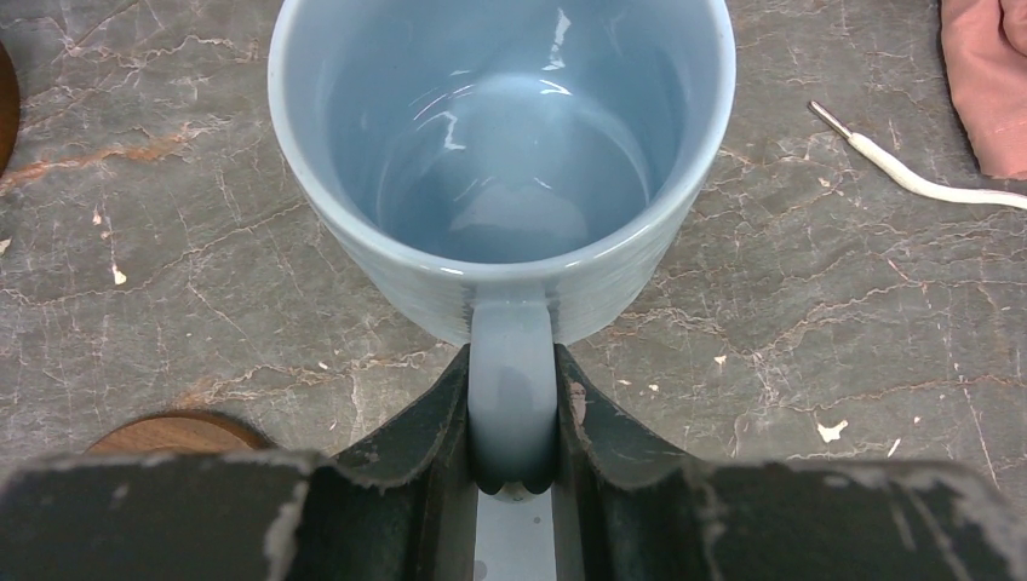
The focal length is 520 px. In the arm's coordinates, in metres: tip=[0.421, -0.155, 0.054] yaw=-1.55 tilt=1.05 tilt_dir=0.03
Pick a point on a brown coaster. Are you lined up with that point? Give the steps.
Brown coaster: pixel (179, 430)
Going straight down, the gripper lands at: (514, 357)
Gap right in the picture ≈ -0.117 m
Gap up in the picture ≈ -0.024 m
Picture right, in the arm's axes = (cos(yaw), sin(yaw)) = (cos(-1.55), sin(-1.55)) = (0.021, -1.000)
Picture up, in the arm's axes = (-sin(yaw), cos(yaw)) = (1.000, 0.021)
Move = gap right * picture right + gap up * picture up = -0.117 * (0.021, -1.000) + (-0.024) * (1.000, 0.021) = (-0.026, 0.116) m
New position = tip + move = (0.421, -0.155) + (-0.026, 0.116) = (0.395, -0.039) m
Distance to move = sqrt((-0.026)^2 + 0.116^2) = 0.119 m
Lined up (within 0.02 m)? 0.119 >= 0.02, so no
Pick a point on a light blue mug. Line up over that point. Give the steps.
Light blue mug: pixel (500, 126)
Going straight down, the gripper lands at: (514, 357)
Gap right in the picture ≈ -0.005 m
Gap up in the picture ≈ 0.071 m
Picture right, in the arm's axes = (cos(yaw), sin(yaw)) = (cos(-1.55), sin(-1.55)) = (0.021, -1.000)
Picture up, in the arm's axes = (-sin(yaw), cos(yaw)) = (1.000, 0.021)
Move = gap right * picture right + gap up * picture up = -0.005 * (0.021, -1.000) + 0.071 * (1.000, 0.021) = (0.071, 0.006) m
New position = tip + move = (0.421, -0.155) + (0.071, 0.006) = (0.492, -0.149) m
Distance to move = sqrt(0.071^2 + 0.006^2) = 0.071 m
Lined up to begin with (within 0.02 m)? 0.071 >= 0.02, so no
